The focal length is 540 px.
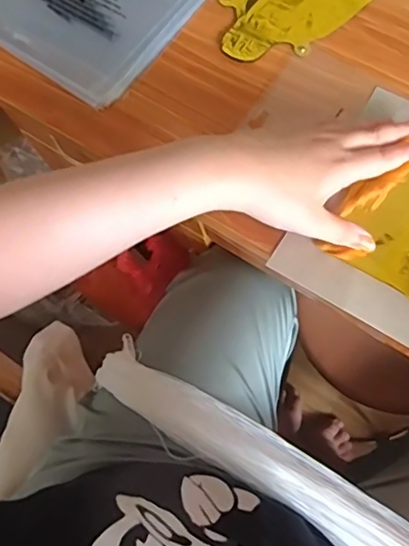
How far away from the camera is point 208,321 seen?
609mm

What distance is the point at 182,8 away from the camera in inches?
19.68

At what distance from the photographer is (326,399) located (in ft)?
3.633

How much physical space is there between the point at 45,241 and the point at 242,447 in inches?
12.06

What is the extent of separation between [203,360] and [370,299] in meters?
0.240

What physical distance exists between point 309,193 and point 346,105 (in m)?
0.125

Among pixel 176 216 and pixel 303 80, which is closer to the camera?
pixel 176 216

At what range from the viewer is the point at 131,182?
359 millimetres

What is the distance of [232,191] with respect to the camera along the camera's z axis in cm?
37.2

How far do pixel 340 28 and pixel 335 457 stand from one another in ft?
2.728

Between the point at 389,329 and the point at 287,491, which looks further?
the point at 287,491

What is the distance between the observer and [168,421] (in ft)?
1.856

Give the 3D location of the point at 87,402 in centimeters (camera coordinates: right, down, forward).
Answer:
(-12.9, 14.2, 63.8)

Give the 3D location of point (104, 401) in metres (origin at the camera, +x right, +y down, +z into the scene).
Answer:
(-0.105, 0.134, 0.605)

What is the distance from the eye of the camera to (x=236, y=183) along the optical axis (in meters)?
0.371

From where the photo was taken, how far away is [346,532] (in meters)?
0.520

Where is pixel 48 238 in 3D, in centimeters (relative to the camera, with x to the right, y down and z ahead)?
(-10.1, -2.4, 36.1)

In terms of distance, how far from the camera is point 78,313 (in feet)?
3.813

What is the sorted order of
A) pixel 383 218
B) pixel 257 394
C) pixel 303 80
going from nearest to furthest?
pixel 383 218 → pixel 303 80 → pixel 257 394

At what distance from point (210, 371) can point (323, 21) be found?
14.56 inches

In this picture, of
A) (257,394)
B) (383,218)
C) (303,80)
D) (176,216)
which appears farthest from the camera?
(257,394)

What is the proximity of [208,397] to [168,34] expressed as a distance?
362 mm

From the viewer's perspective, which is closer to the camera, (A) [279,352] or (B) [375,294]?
(B) [375,294]
